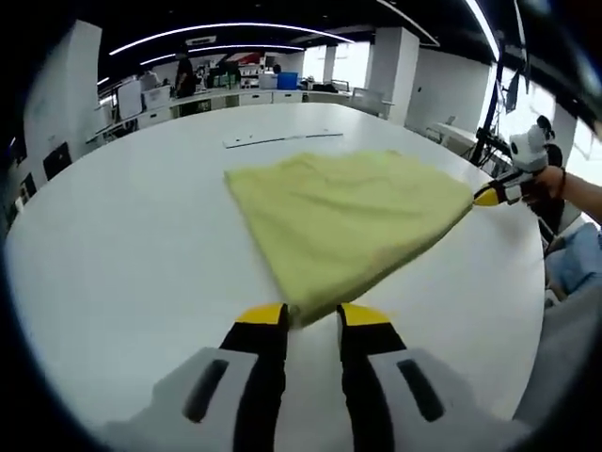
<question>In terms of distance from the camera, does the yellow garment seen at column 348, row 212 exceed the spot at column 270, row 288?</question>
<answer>Yes</answer>
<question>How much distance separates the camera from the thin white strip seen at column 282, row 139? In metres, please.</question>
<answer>Approx. 0.412 metres</answer>
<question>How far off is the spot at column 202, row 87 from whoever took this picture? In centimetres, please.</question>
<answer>Approx. 388.2 centimetres</answer>
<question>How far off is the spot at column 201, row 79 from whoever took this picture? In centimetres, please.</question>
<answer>Approx. 375.7 centimetres</answer>
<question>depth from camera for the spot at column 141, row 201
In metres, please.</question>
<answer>Approx. 0.210 metres</answer>
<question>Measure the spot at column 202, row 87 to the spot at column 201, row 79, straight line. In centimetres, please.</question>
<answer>Approx. 24.5 centimetres</answer>
